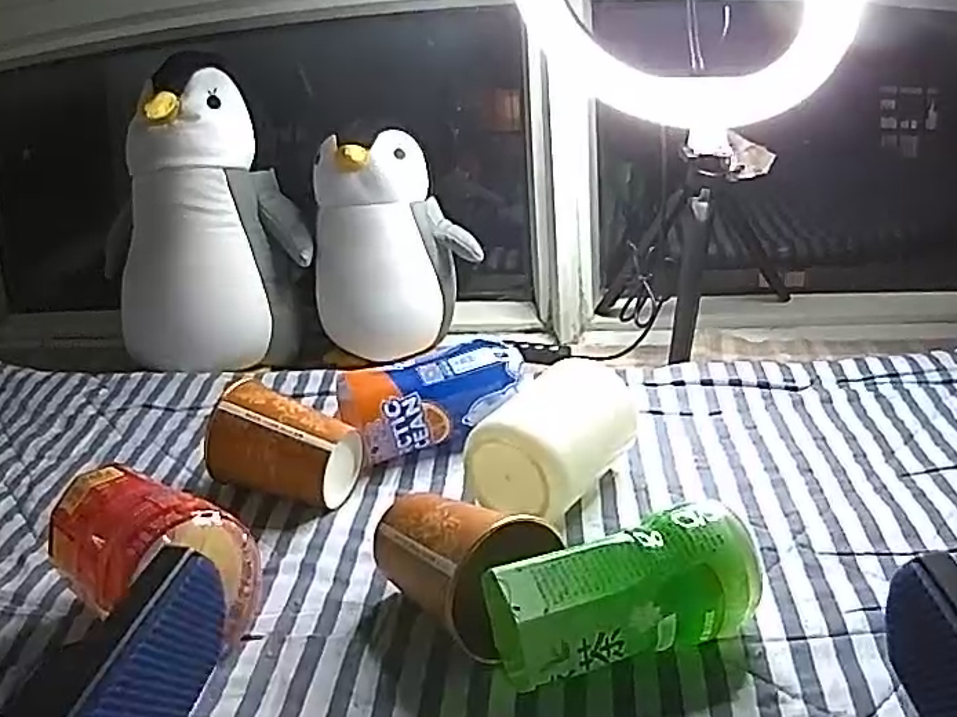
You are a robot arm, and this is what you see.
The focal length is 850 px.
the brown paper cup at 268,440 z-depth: 51.5 cm
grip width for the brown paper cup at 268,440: 6.2 cm
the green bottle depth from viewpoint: 37.3 cm
